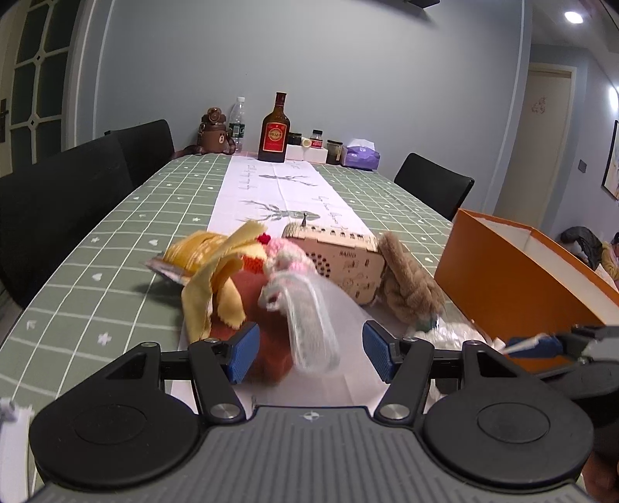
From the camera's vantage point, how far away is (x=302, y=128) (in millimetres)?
1089

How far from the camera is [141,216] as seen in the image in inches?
16.86

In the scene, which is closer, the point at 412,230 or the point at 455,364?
the point at 455,364

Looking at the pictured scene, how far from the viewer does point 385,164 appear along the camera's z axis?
48.51 inches

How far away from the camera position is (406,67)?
1018 mm

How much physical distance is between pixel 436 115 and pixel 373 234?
100.5cm

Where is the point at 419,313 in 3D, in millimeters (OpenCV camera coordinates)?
(110, 56, 273)

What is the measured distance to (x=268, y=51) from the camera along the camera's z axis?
2.959ft

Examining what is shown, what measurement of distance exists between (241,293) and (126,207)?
1.220ft

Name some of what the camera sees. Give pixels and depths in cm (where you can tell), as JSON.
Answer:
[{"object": "yellow cloth", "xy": [217, 286], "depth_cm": 21.2}, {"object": "pink knitted doll", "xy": [288, 259], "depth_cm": 22.4}, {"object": "brown plush towel", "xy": [406, 286], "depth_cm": 27.6}, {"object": "white mesh veil", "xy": [310, 329]}]

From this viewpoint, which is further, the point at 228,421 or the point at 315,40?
the point at 315,40

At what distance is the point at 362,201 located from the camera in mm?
711

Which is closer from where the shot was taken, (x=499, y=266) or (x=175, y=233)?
(x=499, y=266)

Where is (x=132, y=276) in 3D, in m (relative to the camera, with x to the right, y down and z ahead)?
(-0.206, 0.021, 0.290)

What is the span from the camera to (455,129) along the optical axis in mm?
1202

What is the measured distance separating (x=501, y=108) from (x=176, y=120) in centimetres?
161.6

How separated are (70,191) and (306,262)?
1.310 ft

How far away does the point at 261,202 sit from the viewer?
0.57 metres
